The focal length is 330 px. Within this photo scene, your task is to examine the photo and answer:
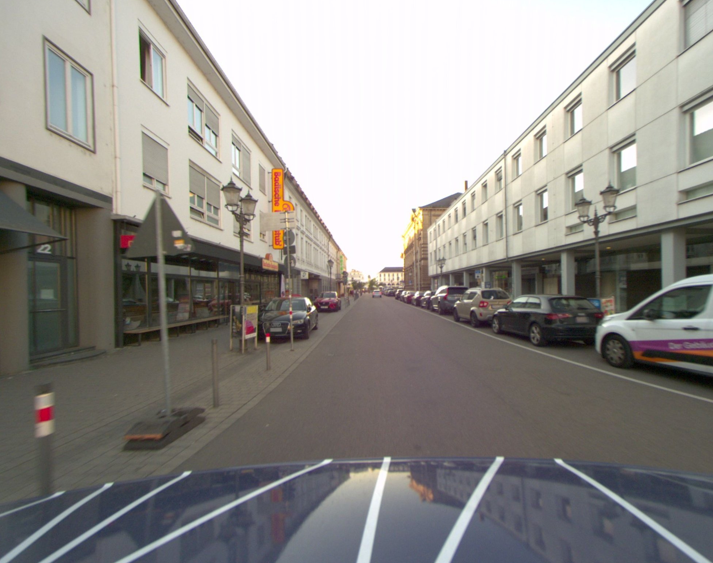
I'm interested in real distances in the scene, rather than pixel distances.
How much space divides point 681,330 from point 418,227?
66.9 metres

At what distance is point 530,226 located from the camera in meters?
20.2

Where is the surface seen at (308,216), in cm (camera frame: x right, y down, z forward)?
(-518, -750, 3983)

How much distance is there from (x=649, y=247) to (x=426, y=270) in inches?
1910

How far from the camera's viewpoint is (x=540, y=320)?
809cm

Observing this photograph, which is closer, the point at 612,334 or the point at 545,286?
the point at 612,334

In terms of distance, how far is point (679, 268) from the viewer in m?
10.5

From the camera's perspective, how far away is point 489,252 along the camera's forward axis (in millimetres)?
27565

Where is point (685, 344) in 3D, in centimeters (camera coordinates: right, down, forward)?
(508, 96, 460)

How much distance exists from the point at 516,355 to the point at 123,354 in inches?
413

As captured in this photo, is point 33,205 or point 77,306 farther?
point 77,306

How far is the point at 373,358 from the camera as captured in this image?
8261 mm

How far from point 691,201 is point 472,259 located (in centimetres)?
2241

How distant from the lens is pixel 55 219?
30.7 ft

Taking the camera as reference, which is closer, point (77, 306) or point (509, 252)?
point (77, 306)

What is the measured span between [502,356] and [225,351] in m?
7.64

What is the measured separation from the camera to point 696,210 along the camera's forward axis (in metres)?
9.45

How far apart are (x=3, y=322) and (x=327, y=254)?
49.2m

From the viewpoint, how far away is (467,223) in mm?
33772

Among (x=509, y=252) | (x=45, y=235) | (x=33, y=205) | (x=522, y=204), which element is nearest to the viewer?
(x=45, y=235)

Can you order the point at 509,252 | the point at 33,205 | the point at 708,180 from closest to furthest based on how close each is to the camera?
the point at 33,205 < the point at 708,180 < the point at 509,252

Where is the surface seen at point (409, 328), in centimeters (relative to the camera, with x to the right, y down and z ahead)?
(234, 198, 1370)

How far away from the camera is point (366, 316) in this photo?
2008 cm
